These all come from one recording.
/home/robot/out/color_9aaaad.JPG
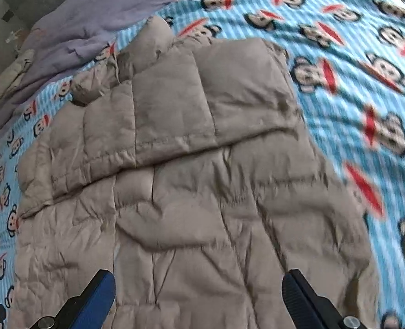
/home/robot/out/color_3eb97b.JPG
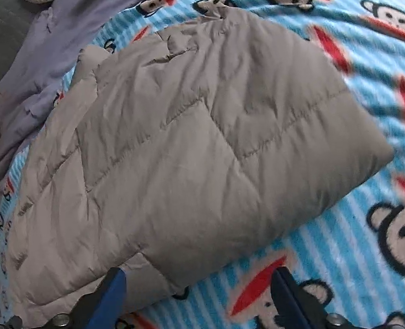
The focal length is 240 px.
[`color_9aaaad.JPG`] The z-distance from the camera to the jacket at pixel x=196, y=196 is 9.9 inches.
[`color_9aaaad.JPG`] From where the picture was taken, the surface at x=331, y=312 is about 2.6 inches away.
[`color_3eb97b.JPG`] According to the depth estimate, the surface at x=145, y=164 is 6.5 inches from the camera.
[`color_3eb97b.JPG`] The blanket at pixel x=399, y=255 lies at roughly 4.9 inches from the camera.
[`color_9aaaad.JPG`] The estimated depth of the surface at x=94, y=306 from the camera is 3.1 inches.
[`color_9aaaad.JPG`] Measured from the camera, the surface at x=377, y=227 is 7.7 inches away.
